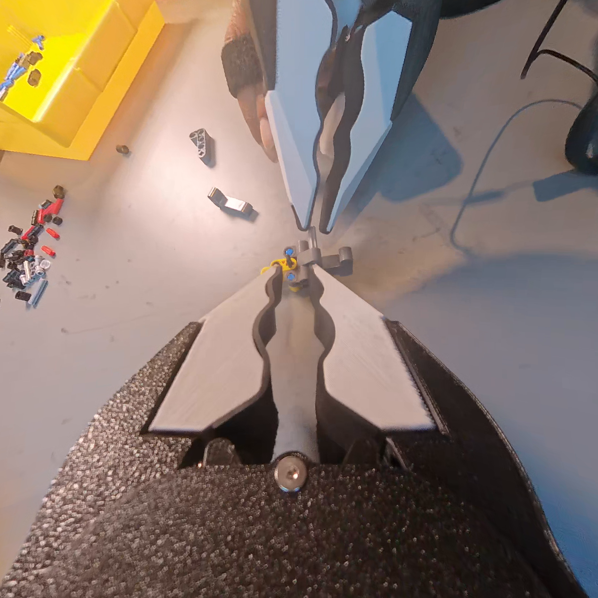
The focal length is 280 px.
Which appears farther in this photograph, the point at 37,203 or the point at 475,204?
the point at 37,203

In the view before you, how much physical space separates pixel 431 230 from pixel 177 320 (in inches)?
6.79

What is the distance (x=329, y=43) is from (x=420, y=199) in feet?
0.30

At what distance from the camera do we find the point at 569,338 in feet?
0.41

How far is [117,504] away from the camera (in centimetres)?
5.0

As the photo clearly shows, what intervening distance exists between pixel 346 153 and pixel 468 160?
3.07 inches

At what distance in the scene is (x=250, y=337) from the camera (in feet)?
0.29

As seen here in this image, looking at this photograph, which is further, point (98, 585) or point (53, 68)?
point (53, 68)

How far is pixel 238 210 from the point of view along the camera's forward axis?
0.20m

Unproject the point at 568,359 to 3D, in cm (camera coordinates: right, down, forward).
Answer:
(12.0, 2.7, 12.4)

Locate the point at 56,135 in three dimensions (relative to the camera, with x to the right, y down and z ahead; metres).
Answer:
(-0.209, -0.141, 0.238)

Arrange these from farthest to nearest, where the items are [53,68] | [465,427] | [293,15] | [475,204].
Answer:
[53,68]
[475,204]
[293,15]
[465,427]

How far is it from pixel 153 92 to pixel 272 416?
0.33 metres

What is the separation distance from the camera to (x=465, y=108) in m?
0.17

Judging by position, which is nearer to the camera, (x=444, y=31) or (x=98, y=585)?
(x=98, y=585)

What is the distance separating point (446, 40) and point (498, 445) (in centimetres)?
25.5

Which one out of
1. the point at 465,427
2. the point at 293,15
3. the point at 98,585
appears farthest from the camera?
the point at 293,15

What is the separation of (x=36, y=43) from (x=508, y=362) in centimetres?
66.7

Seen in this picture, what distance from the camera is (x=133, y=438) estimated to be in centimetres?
6.2

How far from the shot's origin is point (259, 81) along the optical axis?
0.14 meters

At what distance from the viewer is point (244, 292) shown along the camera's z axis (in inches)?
4.39

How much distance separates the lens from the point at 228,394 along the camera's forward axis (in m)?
0.07

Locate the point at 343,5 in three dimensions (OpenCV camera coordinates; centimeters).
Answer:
(2.1, -14.0, 13.2)
